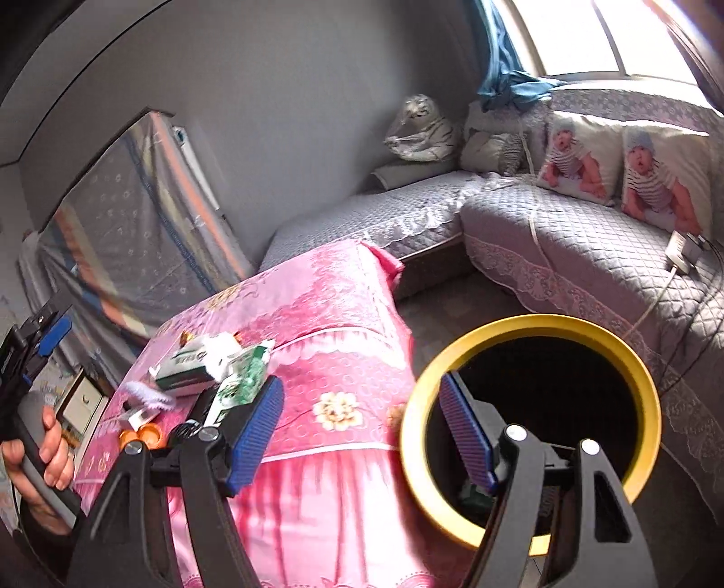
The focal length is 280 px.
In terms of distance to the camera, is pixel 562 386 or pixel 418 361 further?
pixel 418 361

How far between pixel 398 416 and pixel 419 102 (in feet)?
6.07

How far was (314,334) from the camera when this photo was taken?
0.38 m

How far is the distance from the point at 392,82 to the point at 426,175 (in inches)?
32.97

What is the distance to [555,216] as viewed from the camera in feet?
2.21

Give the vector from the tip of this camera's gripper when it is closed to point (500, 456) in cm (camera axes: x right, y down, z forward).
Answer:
(4.0, 0.8, -6.2)

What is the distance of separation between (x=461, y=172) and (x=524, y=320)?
5.078 feet

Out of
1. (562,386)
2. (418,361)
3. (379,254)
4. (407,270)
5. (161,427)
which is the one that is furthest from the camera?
(407,270)

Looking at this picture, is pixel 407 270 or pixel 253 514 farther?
pixel 407 270

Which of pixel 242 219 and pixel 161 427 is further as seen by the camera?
pixel 242 219

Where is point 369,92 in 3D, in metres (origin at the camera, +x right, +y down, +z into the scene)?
(0.059, -1.569, 1.572)

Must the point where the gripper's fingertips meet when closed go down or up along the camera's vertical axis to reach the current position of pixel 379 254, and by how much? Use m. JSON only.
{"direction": "up", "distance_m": 0.184}

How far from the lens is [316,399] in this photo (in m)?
0.28

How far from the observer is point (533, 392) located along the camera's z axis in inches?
12.21

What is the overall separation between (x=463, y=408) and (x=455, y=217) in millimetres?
1156

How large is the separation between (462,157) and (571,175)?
93.7cm

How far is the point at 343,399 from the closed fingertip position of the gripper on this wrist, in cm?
16.3

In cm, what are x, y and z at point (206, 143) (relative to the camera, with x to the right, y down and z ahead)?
(-111.3, -118.5, 150.8)

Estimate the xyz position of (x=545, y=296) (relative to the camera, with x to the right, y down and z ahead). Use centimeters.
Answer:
(54.0, -3.6, 68.9)

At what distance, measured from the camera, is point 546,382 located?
29.4 centimetres

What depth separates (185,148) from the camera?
1.33 metres

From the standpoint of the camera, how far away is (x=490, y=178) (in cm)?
116.1

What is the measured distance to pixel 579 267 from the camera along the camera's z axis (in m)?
0.52

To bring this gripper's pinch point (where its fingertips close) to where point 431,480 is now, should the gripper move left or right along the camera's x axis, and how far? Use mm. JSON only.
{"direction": "right", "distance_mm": 59}

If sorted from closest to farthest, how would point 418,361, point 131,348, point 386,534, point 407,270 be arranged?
1. point 386,534
2. point 418,361
3. point 407,270
4. point 131,348

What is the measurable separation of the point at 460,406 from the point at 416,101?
1910 millimetres

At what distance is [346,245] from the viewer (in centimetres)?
68.3
